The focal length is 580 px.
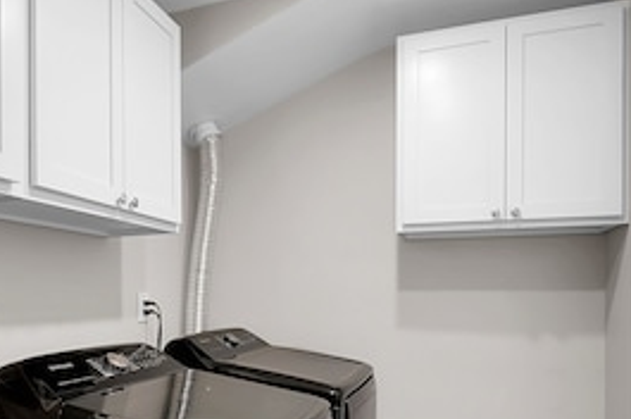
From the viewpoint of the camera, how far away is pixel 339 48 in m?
2.83

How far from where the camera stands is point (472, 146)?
2.47m

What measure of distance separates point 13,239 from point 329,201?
1.53m

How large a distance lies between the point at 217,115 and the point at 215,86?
24cm

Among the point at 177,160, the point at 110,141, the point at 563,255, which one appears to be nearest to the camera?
the point at 110,141

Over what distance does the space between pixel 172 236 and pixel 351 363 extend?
103 centimetres

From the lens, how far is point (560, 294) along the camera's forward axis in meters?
2.56

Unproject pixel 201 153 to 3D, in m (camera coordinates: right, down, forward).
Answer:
(-0.58, -0.25, 2.92)

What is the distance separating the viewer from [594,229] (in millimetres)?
2425

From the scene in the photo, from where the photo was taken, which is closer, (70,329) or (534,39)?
(70,329)

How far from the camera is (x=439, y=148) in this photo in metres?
2.51

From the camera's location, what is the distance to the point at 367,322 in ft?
9.02

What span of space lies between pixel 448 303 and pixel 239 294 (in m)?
1.02

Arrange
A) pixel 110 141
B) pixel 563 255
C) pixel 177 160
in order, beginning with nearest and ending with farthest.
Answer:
pixel 110 141 → pixel 177 160 → pixel 563 255

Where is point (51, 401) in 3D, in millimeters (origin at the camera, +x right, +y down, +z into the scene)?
(-643, 463, 1279)

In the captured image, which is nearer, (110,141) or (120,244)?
(110,141)

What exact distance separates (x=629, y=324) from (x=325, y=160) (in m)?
1.47

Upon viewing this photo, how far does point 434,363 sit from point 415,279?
0.39 m

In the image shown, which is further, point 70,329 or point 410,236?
point 410,236

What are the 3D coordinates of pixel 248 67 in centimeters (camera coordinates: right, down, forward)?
(-31, -57, 264)

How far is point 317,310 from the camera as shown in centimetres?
282

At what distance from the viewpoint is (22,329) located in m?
1.71

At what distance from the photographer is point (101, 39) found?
1690 millimetres
